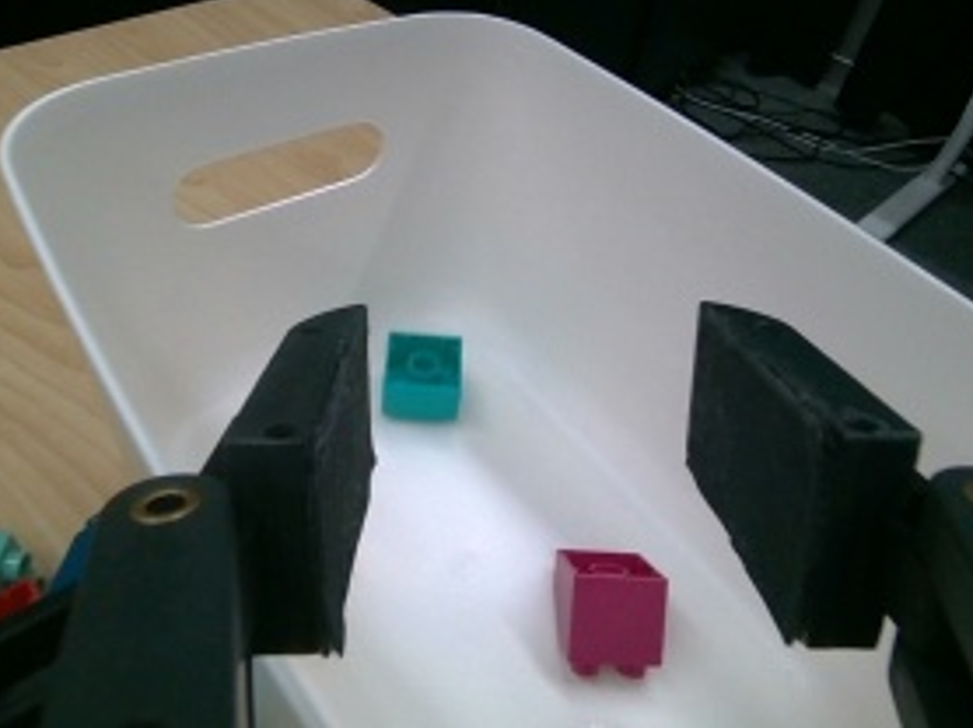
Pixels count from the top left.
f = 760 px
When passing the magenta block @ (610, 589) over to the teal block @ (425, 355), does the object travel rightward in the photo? no
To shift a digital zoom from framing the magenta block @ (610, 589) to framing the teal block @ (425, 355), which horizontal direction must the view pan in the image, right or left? left
